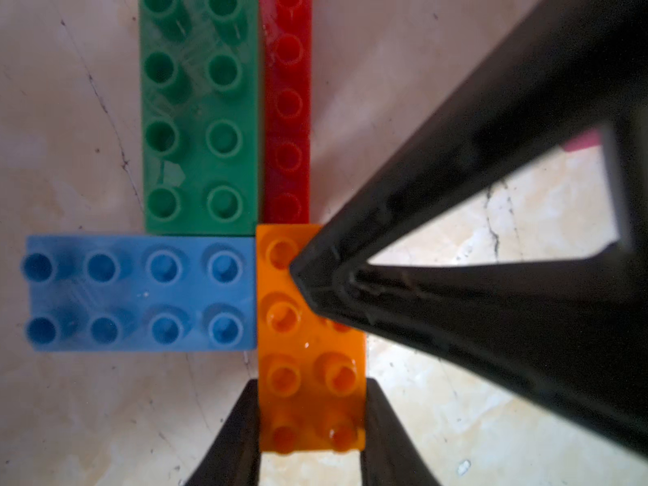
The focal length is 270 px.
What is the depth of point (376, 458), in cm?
7.1
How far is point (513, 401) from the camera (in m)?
0.13
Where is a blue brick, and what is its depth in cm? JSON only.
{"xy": [120, 292], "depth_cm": 7.5}
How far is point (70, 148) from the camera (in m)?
0.11
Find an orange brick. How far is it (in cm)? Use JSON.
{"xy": [309, 350], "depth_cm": 7.7}
